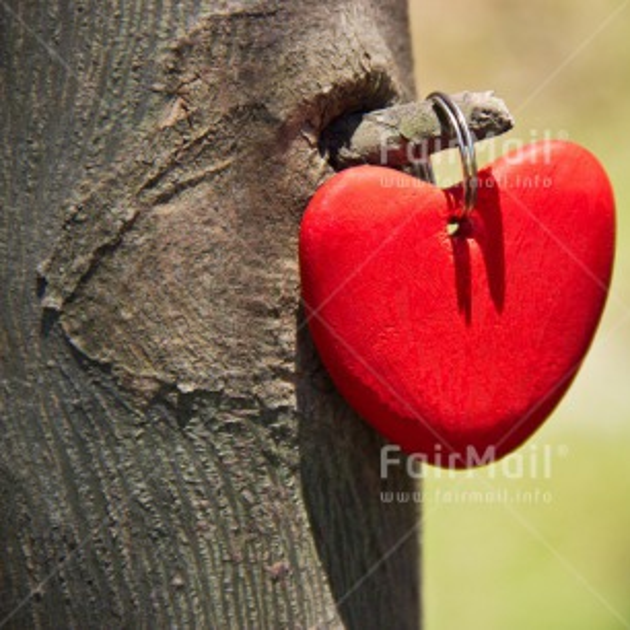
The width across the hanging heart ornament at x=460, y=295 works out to 51 millimetres.
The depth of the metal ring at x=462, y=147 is 268 millimetres.
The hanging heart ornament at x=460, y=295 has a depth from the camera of 278 millimetres.
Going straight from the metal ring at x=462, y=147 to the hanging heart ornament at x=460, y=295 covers 24 millimetres.
